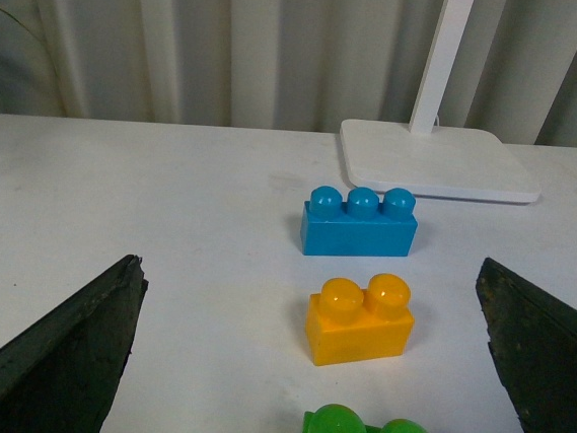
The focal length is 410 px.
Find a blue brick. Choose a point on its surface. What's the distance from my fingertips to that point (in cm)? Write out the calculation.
Where the fingertips would meet: at (309, 269), depth ≈ 10.2 cm
Blue brick: at (362, 225), depth ≈ 34.9 cm
Forward = object depth - fingertip depth = 34.9 - 10.2 = 24.7 cm
Right of the fingertips ≈ 7.1 cm
Down from the fingertips ≈ 0.8 cm
Distance = √(forward² + right² + down²) = √(24.7² + 7.1² + 0.8²) = 25.7 cm
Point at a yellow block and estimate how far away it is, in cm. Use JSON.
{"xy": [355, 323], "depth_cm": 25.7}
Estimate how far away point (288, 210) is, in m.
0.43
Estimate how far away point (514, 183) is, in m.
0.47
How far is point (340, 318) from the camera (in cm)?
25.2
